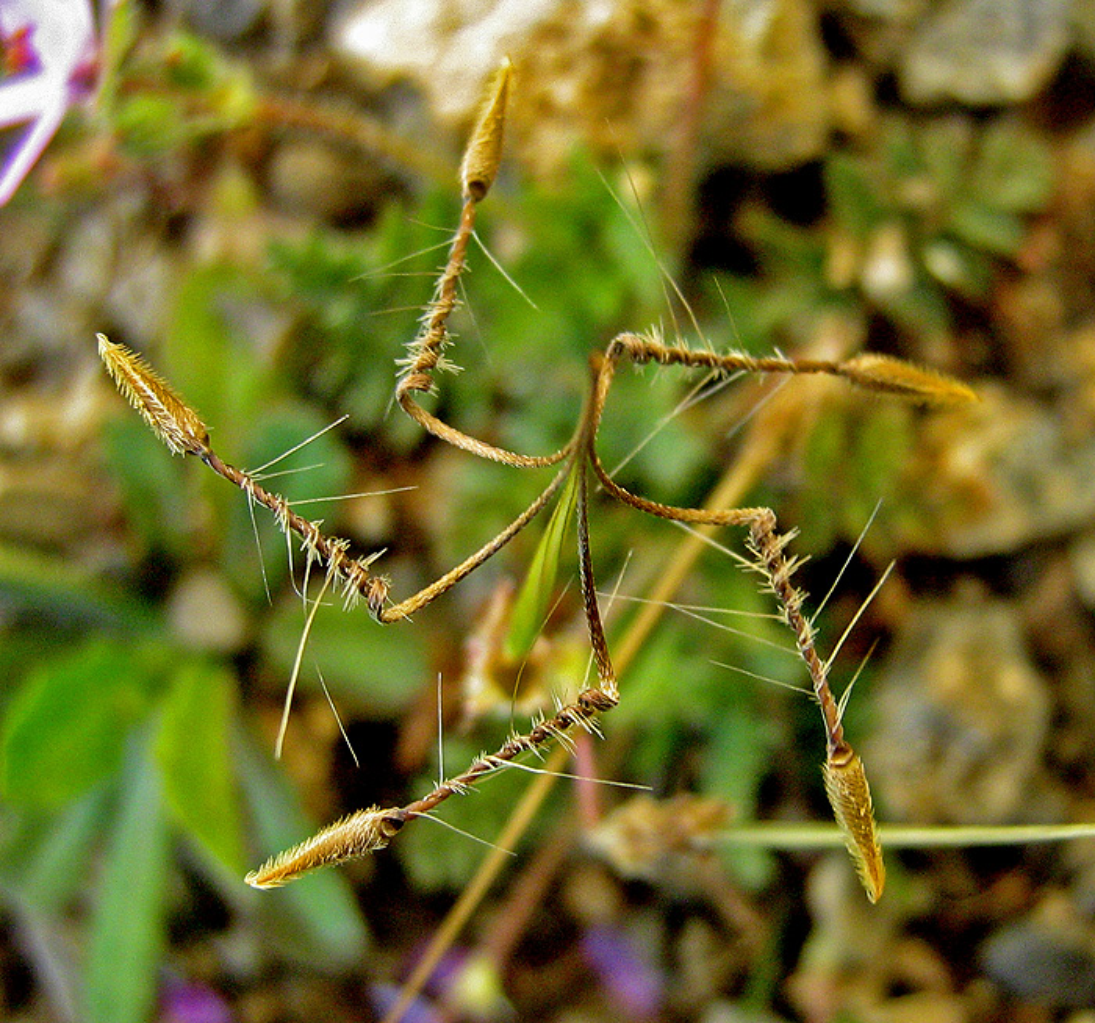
Question: For my lab report, what is the width of the narrow green leaf blade located at (202, 762)?
Answer: About 0.4 cm across.

Question: The narrow green leaf blade located at (202, 762) or the elongated seed pod located at (856, 815), farther from camera?
Answer: The narrow green leaf blade is further.

Question: What's the straight distance from the elongated seed pod located at (856, 815) over to the narrow green leaf blade located at (202, 762)?
Answer: roughly 4.9 cm

Question: Please tell me the depth of the green leaf located at (310, 892) as seen from the camera.
Answer: The depth is 9.7 cm.

